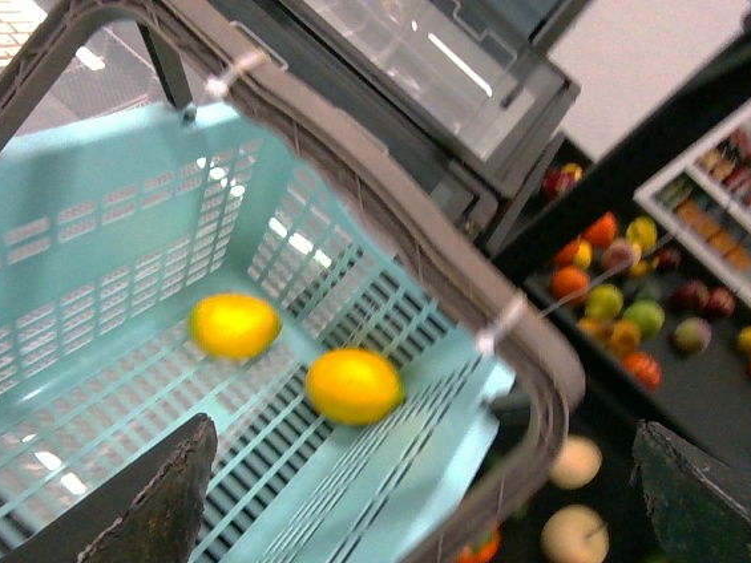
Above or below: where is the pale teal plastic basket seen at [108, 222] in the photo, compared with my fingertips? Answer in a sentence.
In the photo, the pale teal plastic basket seen at [108, 222] is above the fingertips.
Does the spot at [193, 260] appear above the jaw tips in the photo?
Yes.
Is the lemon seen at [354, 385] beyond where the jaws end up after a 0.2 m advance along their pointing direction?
yes
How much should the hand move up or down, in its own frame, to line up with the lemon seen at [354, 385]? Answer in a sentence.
For the arm to point straight at the lemon seen at [354, 385], its up/down shift in the gripper's frame is 0.206 m down.
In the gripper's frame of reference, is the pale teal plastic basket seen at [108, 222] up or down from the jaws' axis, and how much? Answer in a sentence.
For the arm to point straight at the pale teal plastic basket seen at [108, 222], its up/down shift in the end effector's frame is 0.043 m down.
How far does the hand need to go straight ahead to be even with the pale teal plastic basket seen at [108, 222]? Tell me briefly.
Close to 0.249 m.
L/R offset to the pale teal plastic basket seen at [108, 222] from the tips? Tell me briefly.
0.182 m to the left, approximately.
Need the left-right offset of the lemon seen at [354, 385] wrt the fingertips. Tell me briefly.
For the lemon seen at [354, 385]: 0.029 m to the left.
